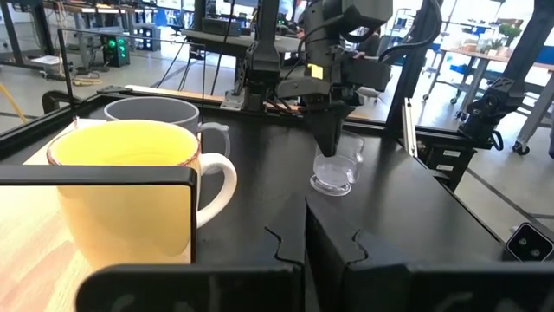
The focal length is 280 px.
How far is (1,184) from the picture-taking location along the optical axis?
3.27 inches

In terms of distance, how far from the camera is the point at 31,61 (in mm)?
3417

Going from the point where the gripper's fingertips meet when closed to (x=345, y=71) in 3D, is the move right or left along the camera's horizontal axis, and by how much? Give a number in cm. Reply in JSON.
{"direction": "right", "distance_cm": 7.5}

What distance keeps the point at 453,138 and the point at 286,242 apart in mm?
810

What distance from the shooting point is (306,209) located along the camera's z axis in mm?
89

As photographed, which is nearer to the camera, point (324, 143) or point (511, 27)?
point (324, 143)

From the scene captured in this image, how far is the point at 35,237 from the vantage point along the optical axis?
0.742 ft

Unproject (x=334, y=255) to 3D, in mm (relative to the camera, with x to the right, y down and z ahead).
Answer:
(13, 23, 67)

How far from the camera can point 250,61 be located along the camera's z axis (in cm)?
62.7

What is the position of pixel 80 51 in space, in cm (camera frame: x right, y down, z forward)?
(-256.1, -137.7, 357.5)

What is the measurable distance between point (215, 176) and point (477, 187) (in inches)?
102.14

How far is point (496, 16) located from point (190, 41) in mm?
4379

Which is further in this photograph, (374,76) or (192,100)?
(192,100)

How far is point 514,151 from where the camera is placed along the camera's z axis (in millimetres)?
3296

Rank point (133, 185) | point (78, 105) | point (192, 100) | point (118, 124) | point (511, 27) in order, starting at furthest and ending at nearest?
point (511, 27) → point (192, 100) → point (78, 105) → point (118, 124) → point (133, 185)

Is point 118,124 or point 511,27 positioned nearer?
point 118,124

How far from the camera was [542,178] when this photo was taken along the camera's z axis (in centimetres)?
268.0

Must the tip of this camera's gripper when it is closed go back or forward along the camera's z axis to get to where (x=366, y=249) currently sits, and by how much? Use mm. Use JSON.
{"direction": "back", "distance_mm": 46}

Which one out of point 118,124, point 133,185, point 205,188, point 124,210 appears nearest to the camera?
point 133,185

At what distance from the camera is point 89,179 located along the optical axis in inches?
3.49

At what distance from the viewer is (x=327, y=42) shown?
0.360m

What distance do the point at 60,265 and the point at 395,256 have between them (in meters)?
0.250

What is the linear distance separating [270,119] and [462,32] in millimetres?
4304

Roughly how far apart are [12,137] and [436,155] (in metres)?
0.893

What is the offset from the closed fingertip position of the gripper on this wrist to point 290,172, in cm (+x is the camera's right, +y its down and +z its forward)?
(0.9, 0.6, 36.9)

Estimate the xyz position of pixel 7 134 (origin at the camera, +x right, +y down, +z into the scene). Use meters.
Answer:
(-0.429, -0.037, 0.438)

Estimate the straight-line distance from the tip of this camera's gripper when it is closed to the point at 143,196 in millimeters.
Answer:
97
